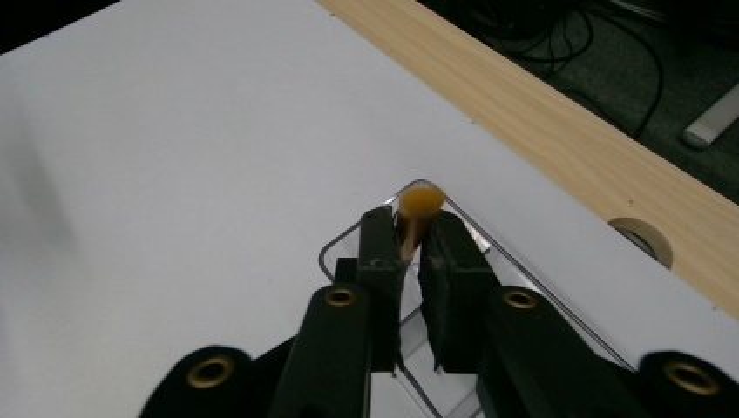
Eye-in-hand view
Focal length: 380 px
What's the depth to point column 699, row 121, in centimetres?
100.5 centimetres.
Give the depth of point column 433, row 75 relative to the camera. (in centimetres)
37.4 centimetres.
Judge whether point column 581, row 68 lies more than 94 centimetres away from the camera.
Yes.
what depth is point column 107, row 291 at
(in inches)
10.6 inches.
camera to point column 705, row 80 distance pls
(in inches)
43.8 inches.
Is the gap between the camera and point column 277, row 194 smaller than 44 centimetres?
Yes.
